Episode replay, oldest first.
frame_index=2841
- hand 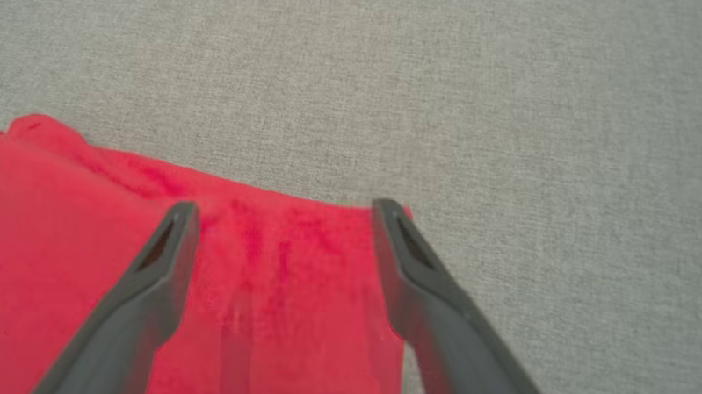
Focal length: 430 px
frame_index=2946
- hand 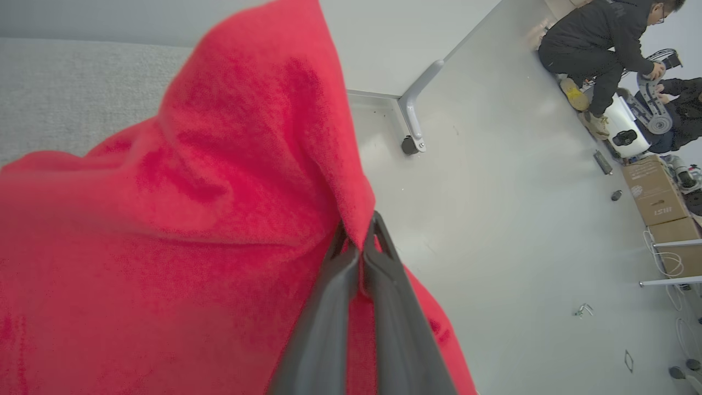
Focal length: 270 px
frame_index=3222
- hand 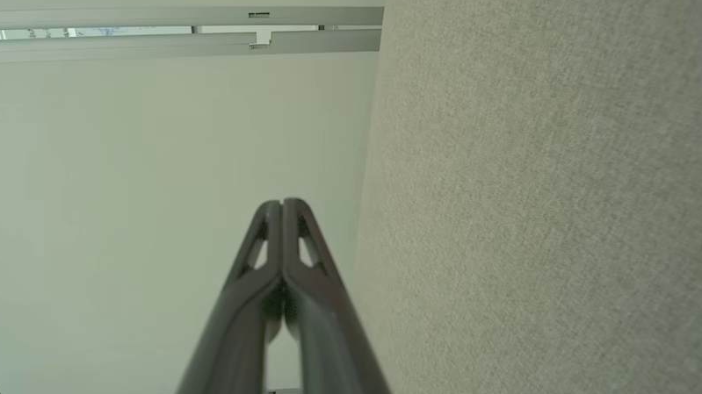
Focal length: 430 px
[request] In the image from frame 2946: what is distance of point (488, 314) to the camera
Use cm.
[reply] 76.1
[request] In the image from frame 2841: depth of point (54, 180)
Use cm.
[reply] 17.8
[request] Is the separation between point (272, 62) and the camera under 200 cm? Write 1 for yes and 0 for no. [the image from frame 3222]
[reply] 1
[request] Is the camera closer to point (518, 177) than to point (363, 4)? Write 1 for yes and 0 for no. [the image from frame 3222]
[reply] 1
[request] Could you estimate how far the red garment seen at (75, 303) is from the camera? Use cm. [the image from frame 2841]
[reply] 17.8
